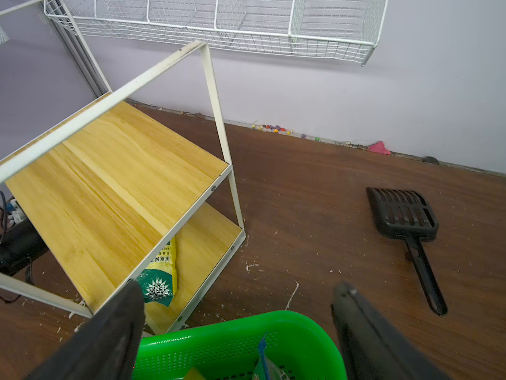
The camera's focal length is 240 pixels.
* **the green basket located at column 225, row 345 relative offset (hand frame):** Left 1 in; down 10 in; forward 5 in.
